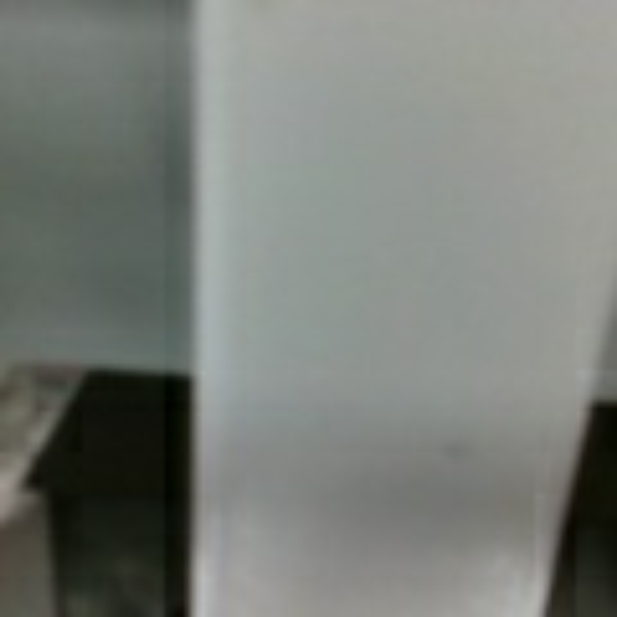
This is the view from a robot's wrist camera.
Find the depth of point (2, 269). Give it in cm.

It's about 11.7 centimeters away.

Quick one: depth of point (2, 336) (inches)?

That's 4.8 inches.

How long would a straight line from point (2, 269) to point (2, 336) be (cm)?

Just about 1.1 centimeters.

